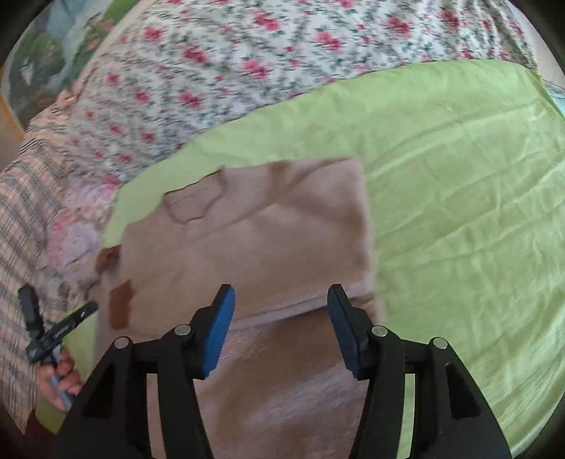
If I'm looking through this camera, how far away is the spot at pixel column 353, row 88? 285 millimetres
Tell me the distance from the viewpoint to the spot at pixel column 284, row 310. 168 millimetres
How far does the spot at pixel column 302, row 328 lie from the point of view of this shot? 159 millimetres
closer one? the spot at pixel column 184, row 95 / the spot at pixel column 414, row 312 the spot at pixel column 414, row 312
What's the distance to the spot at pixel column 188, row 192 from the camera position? 358 millimetres
